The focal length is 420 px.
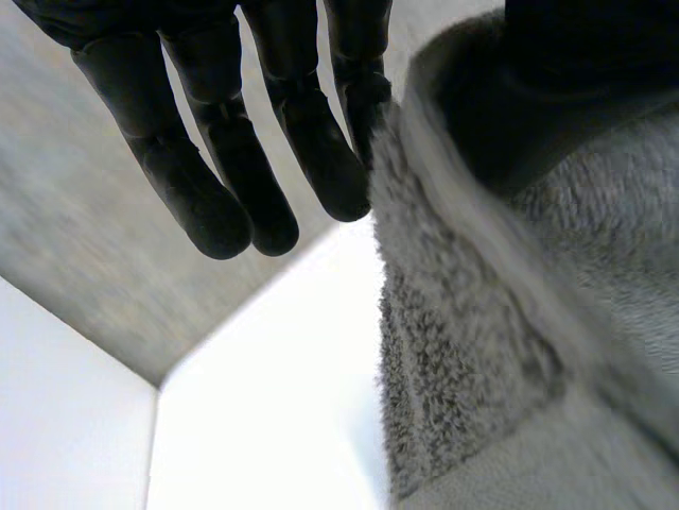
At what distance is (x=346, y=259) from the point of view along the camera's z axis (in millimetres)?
611

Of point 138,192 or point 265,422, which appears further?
point 138,192

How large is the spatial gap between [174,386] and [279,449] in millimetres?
291

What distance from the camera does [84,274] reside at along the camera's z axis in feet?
2.00

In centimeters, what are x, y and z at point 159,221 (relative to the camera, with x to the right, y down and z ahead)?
(-27.0, -5.5, 61.9)

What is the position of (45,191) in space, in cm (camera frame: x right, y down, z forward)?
(-40.1, -9.1, 56.0)

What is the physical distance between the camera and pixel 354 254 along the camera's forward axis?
606 mm

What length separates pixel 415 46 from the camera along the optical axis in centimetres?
66.3

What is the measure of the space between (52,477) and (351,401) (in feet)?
1.08

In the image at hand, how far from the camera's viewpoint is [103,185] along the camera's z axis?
1.902ft

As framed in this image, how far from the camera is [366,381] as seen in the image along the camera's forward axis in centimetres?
43.9

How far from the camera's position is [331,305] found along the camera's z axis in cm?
55.7

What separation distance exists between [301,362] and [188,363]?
0.26 metres

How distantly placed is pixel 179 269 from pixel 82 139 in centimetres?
22.3

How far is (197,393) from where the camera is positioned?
59.7 cm

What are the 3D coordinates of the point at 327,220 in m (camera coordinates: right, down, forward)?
(-0.022, -0.064, 0.706)

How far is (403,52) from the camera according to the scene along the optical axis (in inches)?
26.00

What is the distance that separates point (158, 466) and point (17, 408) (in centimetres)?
17.3

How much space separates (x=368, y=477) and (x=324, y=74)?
54.4 centimetres

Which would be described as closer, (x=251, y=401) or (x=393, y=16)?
(x=251, y=401)
